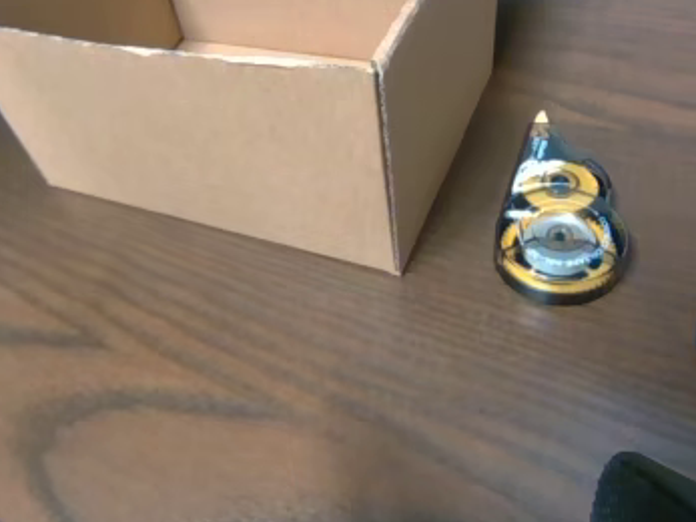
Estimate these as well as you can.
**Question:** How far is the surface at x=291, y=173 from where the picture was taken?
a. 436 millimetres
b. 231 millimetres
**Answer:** b. 231 millimetres

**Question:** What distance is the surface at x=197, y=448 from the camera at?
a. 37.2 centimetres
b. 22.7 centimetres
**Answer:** b. 22.7 centimetres

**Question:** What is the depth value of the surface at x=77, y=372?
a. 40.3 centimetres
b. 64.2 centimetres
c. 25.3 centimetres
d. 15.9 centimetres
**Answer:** c. 25.3 centimetres

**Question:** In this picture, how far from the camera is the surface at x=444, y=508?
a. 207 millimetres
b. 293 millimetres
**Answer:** a. 207 millimetres

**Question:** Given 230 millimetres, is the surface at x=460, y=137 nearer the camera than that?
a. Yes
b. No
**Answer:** b. No

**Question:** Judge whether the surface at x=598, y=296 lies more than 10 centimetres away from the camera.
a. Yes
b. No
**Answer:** a. Yes

